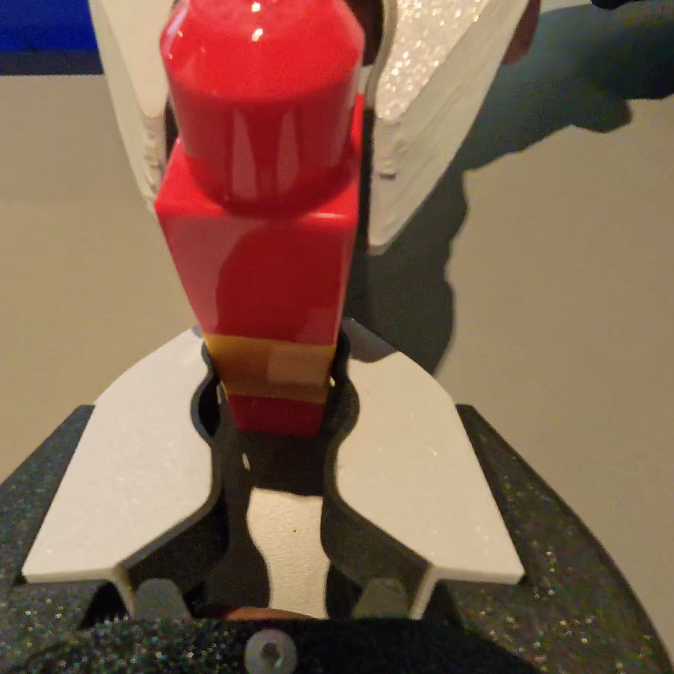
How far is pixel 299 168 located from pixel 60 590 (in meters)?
0.07

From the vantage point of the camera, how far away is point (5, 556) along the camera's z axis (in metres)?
0.06

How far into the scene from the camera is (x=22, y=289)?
0.18 meters

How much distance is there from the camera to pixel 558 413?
0.588ft

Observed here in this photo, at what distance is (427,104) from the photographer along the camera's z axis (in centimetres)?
7.3

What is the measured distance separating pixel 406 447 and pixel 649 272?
18.7 centimetres

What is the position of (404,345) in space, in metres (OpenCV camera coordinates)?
(0.026, 0.004, 0.188)

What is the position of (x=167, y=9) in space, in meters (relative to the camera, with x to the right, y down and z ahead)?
(-0.030, -0.056, 0.075)

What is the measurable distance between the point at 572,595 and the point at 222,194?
0.08 meters

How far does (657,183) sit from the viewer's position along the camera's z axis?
247 millimetres

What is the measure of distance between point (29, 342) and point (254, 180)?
16.5 cm

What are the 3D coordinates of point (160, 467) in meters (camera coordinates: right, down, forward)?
(-0.033, 0.024, 0.074)

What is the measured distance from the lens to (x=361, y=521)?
6.9 centimetres

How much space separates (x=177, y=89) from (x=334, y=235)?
0.03 meters

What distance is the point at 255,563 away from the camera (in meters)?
0.14

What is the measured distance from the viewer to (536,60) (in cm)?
29.2

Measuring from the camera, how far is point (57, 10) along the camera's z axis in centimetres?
24.8
